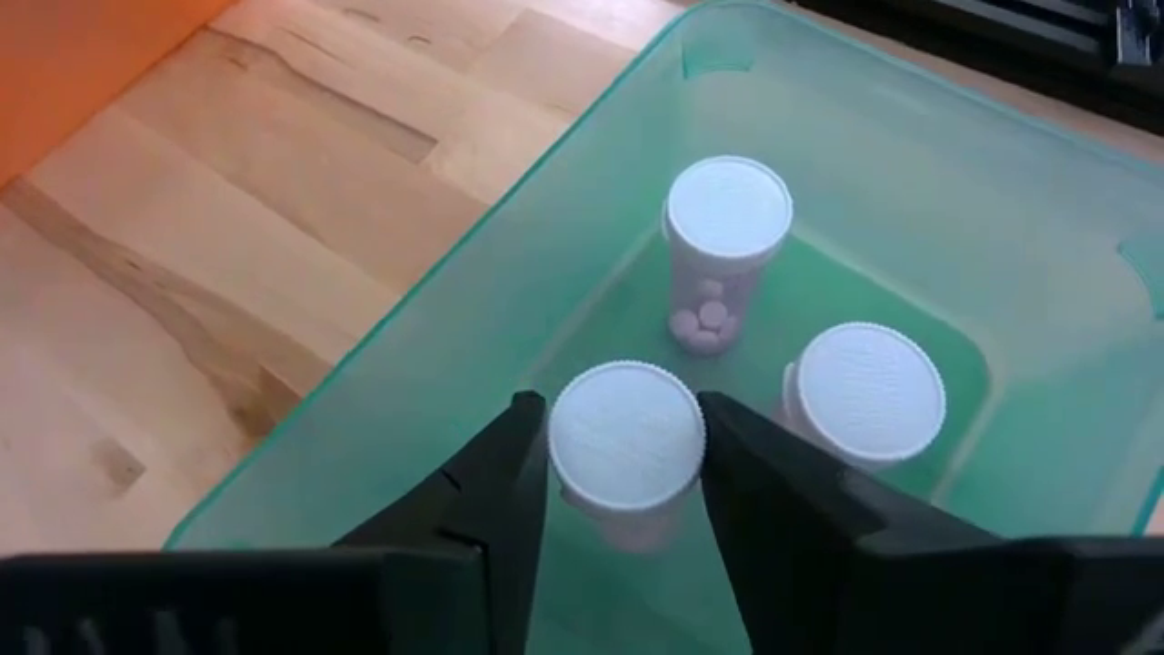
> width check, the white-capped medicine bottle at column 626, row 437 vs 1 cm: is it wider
yep
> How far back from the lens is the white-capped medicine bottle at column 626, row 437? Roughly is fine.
10 cm
